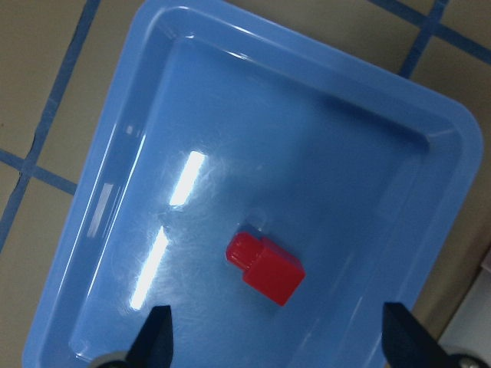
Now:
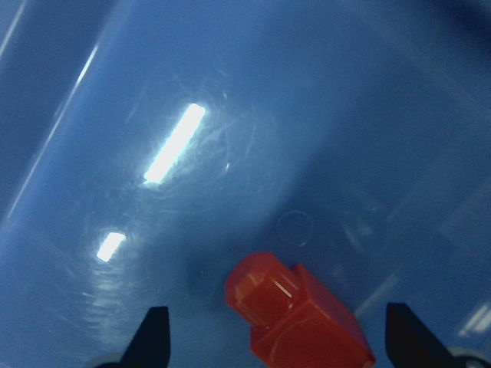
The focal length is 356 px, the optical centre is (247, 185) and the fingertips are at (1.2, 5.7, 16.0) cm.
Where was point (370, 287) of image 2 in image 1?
[309, 239]
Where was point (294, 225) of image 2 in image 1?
[257, 217]
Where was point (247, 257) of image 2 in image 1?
[235, 237]
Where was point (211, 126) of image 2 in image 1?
[202, 172]
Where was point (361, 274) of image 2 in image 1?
[300, 235]
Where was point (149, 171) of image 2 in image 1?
[176, 201]
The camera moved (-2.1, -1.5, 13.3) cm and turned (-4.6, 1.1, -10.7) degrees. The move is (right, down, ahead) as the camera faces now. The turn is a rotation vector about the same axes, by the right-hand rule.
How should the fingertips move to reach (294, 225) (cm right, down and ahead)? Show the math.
In image 1: (257, 217)
Lens distortion: small
With the camera's turn undone = (257, 217) rotated by (4.6, -1.1, 10.7) degrees = (247, 189)
Disparity in x = 247 - 294 = -47 px
Pixels from centre = 247 - 247 = 0 px
Depth = (focal length * move right - pixels from centre * move ahead) / disparity = (356 * (-2.1) - 0 * 13.3) / (-47) = (-747.6 - 0) / (-47) = -747.6 / (-47) = 15.9 cm
Right of the camera = (x - centre x) * depth / focal length = (294 - 247) * 15.9 / 356 = 2.1 cm
Down from the camera = (y - centre y) * depth / focal length = (225 - 185) * 15.9 / 356 = 1.8 cm
From the fingertips = (right, down, depth) - fingertips = (2.1, 1.8, 15.9) - (1.2, 5.7, 16.0) = (0.9, -3.9, -0.1) cm
Between the fingers? no
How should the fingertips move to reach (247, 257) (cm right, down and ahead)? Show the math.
In image 1: (235, 237)
Lens distortion: small
With the camera's turn undone = (235, 237) rotated by (4.6, -1.1, 10.7) degrees = (222, 205)
Disparity in y = 205 - 257 = -52 px
Pixels from centre = 205 - 185 = 20 px
Depth = (focal length * move down - pixels from centre * move ahead) / disparity = (356 * (-1.5) - 20 * 13.3) / (-52) = (-534 - 266) / (-52) = -800 / (-52) = 15.4 cm
Right of the camera = (x - centre x) * depth / focal length = (247 - 247) * 15.4 / 356 = 0.0 cm
Down from the camera = (y - centre y) * depth / focal length = (257 - 185) * 15.4 / 356 = 3.1 cm
From the fingertips = (right, down, depth) - fingertips = (0.0, 3.1, 15.4) - (1.2, 5.7, 16.0) = (-1.2, -2.6, -0.6) cm
Between the fingers? no
